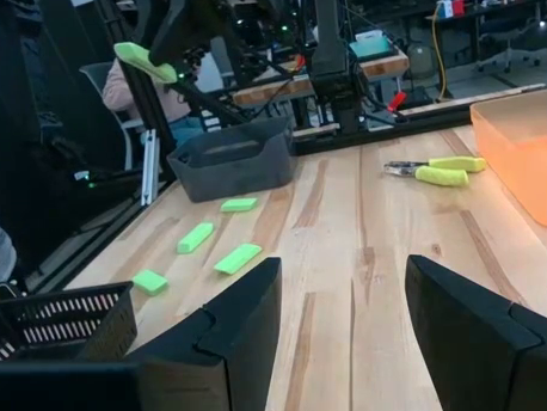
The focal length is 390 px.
To keep the small green block @ [147, 280] in view, which half of the photo should you cover, the left or right?
1. left
2. right
2
If the small green block @ [147, 280] were slid left in the camera's view with the gripper held still, would the two get closer?
1. no
2. yes
1
